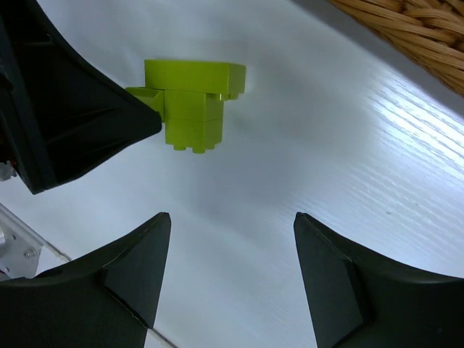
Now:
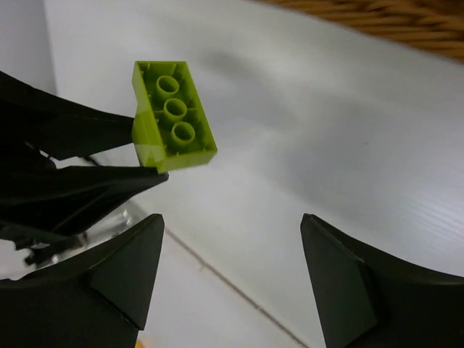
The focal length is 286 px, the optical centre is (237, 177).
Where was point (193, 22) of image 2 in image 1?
out of view
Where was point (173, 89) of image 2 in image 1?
moved
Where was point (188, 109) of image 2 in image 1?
moved
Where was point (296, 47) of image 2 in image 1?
[333, 79]
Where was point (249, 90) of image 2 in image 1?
[246, 111]
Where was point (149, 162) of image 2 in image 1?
moved
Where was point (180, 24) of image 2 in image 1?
out of view
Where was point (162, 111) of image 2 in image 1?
moved
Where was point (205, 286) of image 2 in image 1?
hidden
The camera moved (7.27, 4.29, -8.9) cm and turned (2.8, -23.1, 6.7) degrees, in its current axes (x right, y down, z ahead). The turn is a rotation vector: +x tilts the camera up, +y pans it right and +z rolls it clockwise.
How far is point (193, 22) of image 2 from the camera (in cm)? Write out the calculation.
In image 1: out of view, so can't triangulate
Estimated depth: about 30.2 cm
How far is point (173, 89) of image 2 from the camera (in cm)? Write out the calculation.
In image 1: it moved, so can't triangulate
Estimated depth: about 16.9 cm
